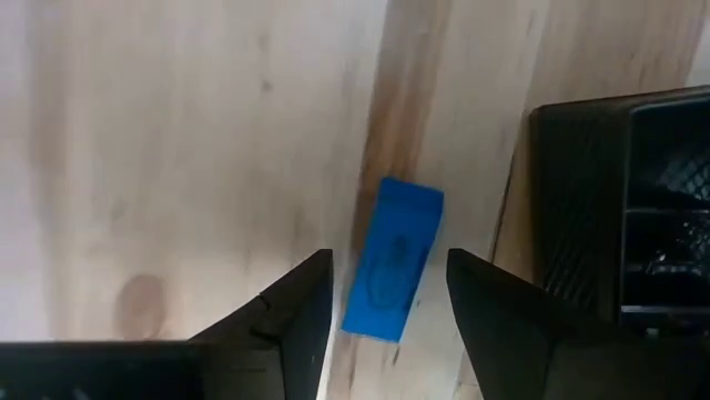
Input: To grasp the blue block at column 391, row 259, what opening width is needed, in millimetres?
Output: 19 mm
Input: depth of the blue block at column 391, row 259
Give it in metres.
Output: 0.105 m
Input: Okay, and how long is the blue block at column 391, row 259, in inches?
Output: 1.9 in
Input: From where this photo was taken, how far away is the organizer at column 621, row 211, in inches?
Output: 2.8 in
